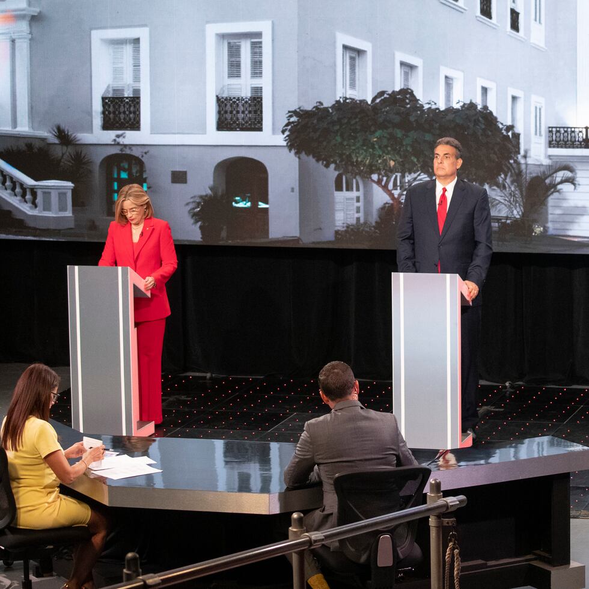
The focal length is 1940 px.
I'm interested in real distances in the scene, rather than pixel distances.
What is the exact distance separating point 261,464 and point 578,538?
178 centimetres

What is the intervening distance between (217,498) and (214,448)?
1.29 meters

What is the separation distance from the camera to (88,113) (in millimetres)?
15519

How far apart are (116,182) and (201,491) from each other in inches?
335

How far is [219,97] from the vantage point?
580 inches

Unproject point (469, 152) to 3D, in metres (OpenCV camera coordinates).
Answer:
(1.21, -0.98, 13.44)

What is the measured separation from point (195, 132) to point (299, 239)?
1.22 m

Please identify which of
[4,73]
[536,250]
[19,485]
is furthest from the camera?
[4,73]

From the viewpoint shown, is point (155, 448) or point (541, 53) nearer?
point (155, 448)

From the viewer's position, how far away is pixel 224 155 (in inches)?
580

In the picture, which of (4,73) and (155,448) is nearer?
(155,448)

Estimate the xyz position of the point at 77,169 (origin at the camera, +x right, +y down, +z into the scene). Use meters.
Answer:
(-1.73, -1.00, 15.53)

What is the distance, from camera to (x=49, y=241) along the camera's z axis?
17039mm

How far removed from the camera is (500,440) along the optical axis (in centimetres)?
1139

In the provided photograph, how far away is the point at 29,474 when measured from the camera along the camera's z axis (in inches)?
277

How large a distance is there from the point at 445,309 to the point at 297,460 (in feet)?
6.42

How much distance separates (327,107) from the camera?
46.2ft

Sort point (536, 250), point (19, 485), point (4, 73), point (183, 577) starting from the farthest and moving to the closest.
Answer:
1. point (4, 73)
2. point (536, 250)
3. point (19, 485)
4. point (183, 577)

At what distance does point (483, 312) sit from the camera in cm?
1464

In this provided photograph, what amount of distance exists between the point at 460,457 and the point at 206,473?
3.39 feet

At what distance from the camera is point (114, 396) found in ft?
33.2

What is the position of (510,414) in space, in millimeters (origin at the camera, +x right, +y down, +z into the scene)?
(1417, 786, 12749)
